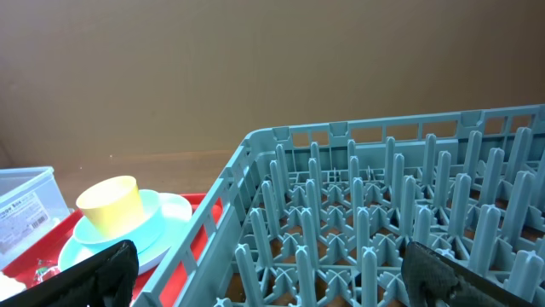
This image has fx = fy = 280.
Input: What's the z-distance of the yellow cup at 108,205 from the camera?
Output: 13.4 in.
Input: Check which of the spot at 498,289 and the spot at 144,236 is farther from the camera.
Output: The spot at 144,236.
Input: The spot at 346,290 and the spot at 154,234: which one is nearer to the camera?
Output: The spot at 346,290.
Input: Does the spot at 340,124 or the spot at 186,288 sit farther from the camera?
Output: The spot at 340,124.
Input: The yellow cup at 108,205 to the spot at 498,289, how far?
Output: 14.9 in.
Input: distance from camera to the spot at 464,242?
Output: 12.0 in.
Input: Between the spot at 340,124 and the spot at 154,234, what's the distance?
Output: 12.6 in.
